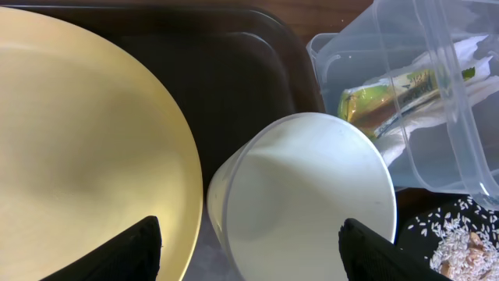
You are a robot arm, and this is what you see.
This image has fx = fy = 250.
the black tray @ (226, 57) left-right relation to gripper: left
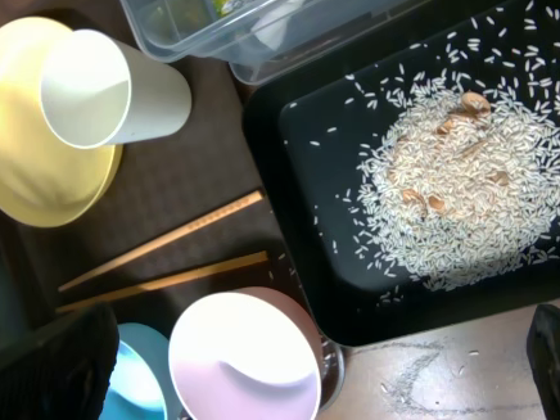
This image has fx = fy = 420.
the white bowl @ (245, 341) left-right relation to gripper: left
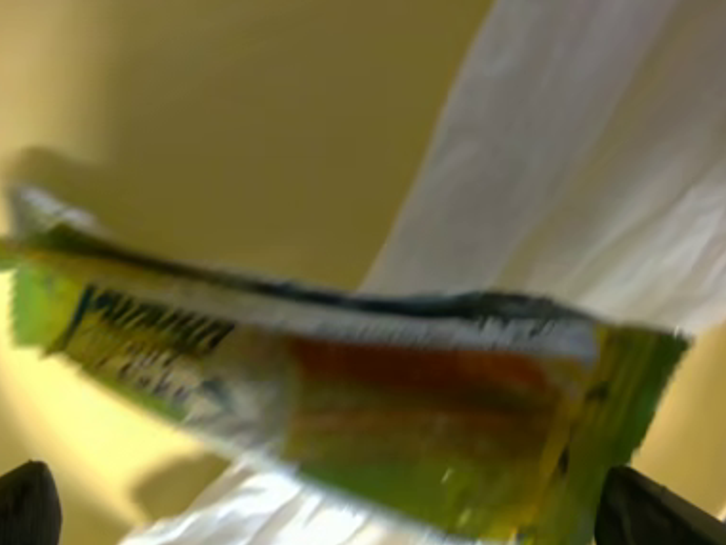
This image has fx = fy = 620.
the green-yellow snack wrapper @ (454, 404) left-right relation to gripper: right
